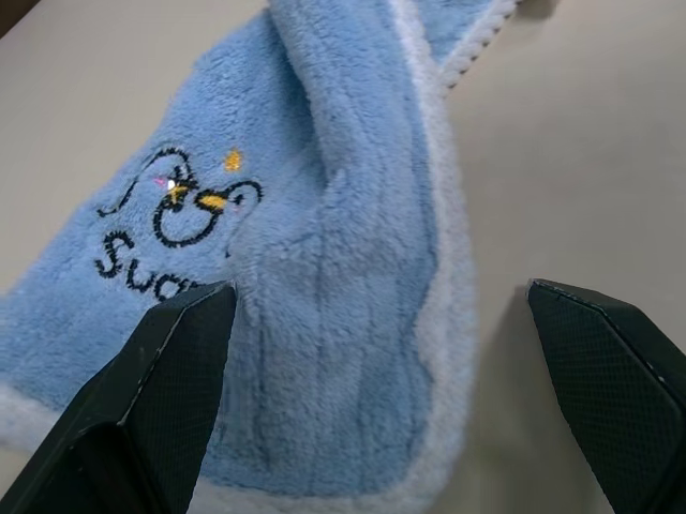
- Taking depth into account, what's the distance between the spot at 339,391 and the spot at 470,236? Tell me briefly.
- About 4.7cm.
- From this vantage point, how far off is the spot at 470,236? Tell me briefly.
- It's 10.0cm away.
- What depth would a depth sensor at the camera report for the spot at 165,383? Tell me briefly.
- Its depth is about 6.5cm.
